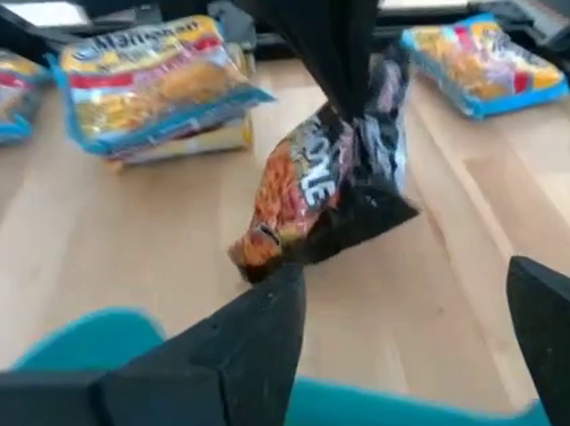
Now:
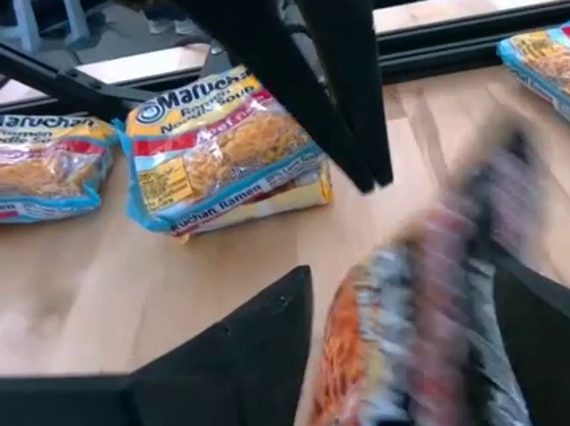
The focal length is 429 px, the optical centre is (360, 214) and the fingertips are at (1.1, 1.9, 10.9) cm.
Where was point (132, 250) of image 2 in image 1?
[61, 177]
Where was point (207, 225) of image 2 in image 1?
[139, 156]
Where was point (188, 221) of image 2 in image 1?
[123, 148]
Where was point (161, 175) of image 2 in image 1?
[98, 106]
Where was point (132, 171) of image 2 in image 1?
[68, 101]
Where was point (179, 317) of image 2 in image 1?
[111, 232]
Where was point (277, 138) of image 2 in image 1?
[209, 84]
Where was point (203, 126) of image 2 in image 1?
[138, 69]
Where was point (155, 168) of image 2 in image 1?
[93, 100]
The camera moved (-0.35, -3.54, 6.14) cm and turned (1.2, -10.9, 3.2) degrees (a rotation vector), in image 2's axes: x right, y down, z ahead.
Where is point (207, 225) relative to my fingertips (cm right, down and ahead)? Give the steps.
In image 1: (139, 156)
Lens distortion: small
Without the rotation = (139, 156) rotated by (-1.2, 10.9, -3.2) degrees = (232, 178)
Shift in y = 178 - 225 = -47 px
Pixels from centre = 178 - 214 = -36 px
Depth = (focal length × move down - pixels from centre × move ahead) / shift = (429 × (-3.54) - (-36) × 6.14) / (-47) = (-1518.66 - (-221.04)) / (-47) = -1297.62 / (-47) = 27.6 cm
Right of the camera = (x - centre x) × depth / focal length = (207 - 360) × 27.6 / 429 = -9.8 cm
Down from the camera = (y - centre y) × depth / focal length = (225 - 214) × 27.6 / 429 = 0.7 cm
From the fingertips = (right, down, depth) - fingertips = (-9.8, 0.7, 27.6) - (1.1, 1.9, 10.9) = (-10.9, -1.2, 16.7) cm
Between the fingers? no
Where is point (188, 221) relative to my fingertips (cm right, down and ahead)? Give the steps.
In image 1: (123, 148)
Lens distortion: small
Without the rotation = (123, 148) rotated by (-1.2, 10.9, -3.2) degrees = (218, 172)
Shift in y = 172 - 221 = -49 px
Pixels from centre = 172 - 214 = -42 px
Depth = (focal length × move down - pixels from centre × move ahead) / shift = (429 × (-3.54) - (-42) × 6.14) / (-49) = (-1518.66 - (-257.88)) / (-49) = -1260.78 / (-49) = 25.7 cm
Right of the camera = (x - centre x) × depth / focal length = (188 - 360) × 25.7 / 429 = -10.3 cm
Down from the camera = (y - centre y) × depth / focal length = (221 - 214) × 25.7 / 429 = 0.4 cm
From the fingertips = (right, down, depth) - fingertips = (-10.3, 0.4, 25.7) - (1.1, 1.9, 10.9) = (-11.4, -1.5, 14.8) cm
Between the fingers? no
